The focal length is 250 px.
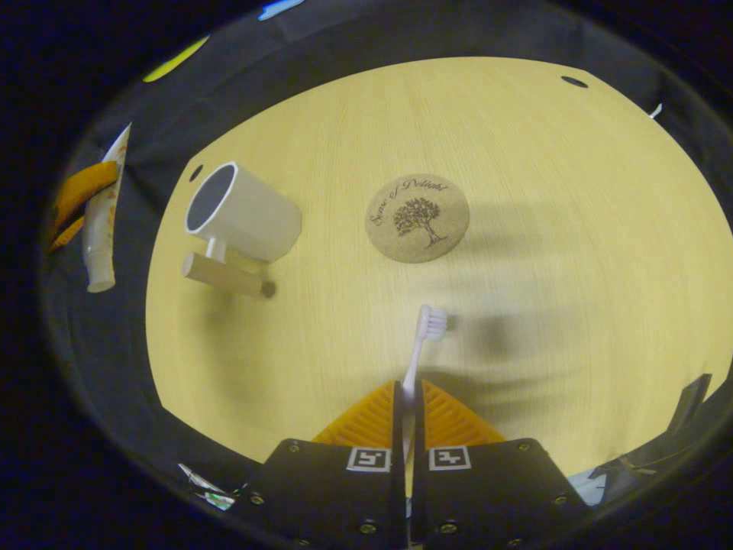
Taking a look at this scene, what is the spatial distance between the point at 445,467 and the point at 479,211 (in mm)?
200

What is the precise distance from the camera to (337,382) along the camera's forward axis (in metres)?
0.189

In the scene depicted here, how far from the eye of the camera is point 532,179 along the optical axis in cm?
17.9

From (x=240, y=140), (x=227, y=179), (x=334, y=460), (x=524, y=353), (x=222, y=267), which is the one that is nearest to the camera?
(x=334, y=460)

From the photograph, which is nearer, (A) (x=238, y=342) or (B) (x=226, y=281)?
(B) (x=226, y=281)

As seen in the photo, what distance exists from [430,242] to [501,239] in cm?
5.7

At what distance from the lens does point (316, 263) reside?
0.749ft

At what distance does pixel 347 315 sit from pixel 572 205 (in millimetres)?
226

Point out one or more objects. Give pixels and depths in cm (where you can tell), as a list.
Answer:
- toothpaste tube (103, 221)
- table (569, 228): 15.5 cm

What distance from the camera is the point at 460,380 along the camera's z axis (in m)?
0.156

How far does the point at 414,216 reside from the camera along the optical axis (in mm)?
201

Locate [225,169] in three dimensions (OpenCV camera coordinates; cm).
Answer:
(-13.0, -10.9, 18.2)

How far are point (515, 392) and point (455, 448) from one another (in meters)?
0.111

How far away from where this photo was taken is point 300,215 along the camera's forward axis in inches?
9.84

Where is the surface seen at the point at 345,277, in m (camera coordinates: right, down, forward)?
(-0.018, 0.002, 0.213)

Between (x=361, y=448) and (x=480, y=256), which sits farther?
(x=480, y=256)

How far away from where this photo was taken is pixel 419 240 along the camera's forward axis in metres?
0.194

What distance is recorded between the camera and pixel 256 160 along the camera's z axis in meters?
0.352
